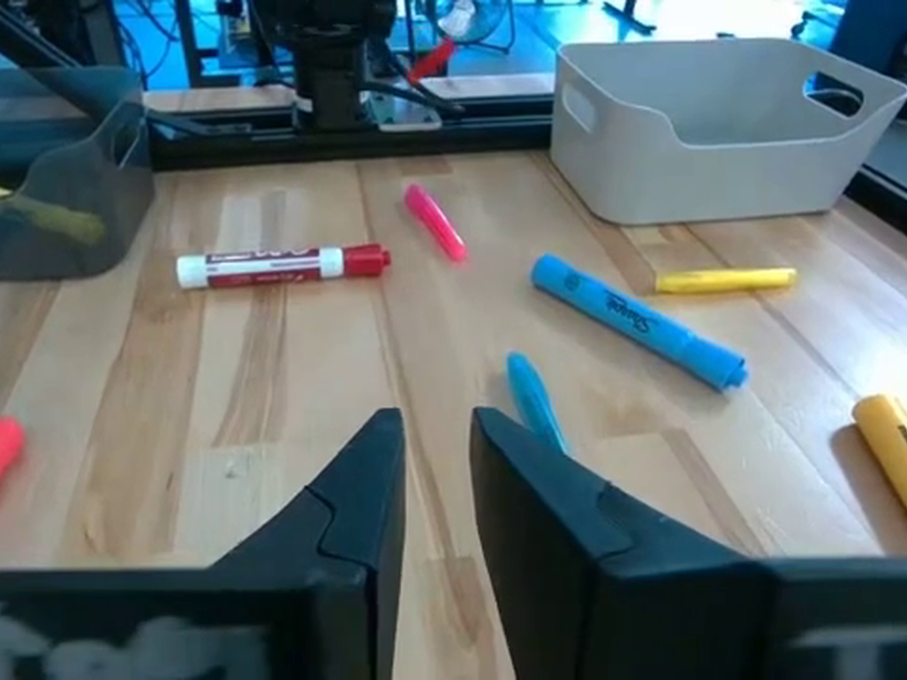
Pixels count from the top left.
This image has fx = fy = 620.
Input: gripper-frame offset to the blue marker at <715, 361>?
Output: right by 0.143 metres, down by 0.058 metres, forward by 0.170 metres
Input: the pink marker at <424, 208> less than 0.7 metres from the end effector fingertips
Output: yes
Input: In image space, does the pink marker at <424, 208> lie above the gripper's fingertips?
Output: yes
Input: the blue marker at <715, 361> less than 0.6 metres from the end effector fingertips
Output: yes
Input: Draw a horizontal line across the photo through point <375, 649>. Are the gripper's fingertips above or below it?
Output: above
